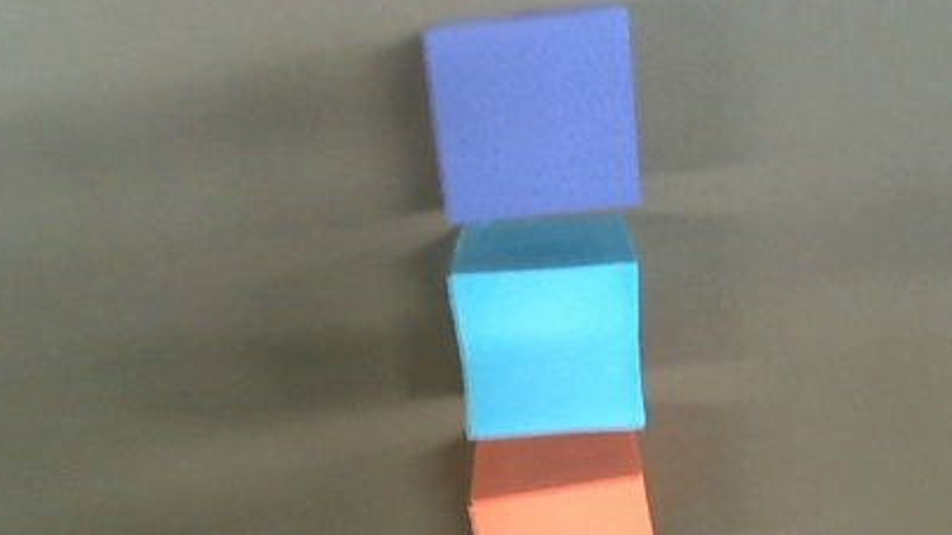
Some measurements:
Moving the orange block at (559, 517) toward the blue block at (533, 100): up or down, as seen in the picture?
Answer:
up
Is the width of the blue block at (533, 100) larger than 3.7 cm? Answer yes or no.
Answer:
yes
